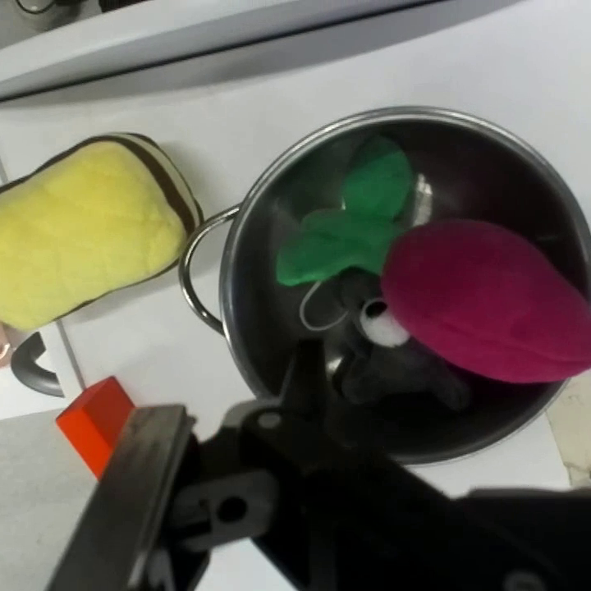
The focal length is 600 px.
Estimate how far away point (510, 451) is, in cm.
26.8
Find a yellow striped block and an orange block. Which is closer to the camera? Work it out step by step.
Yellow striped block: at (67, 234), depth ≈ 19.6 cm
Orange block: at (97, 423), depth ≈ 24.3 cm
Depths: 19.6 < 24.3
Answer: yellow striped block
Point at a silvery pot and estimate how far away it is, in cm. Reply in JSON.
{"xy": [396, 113], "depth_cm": 17.9}
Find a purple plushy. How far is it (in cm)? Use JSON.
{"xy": [491, 304], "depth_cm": 17.5}
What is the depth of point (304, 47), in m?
0.22
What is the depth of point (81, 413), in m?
0.24
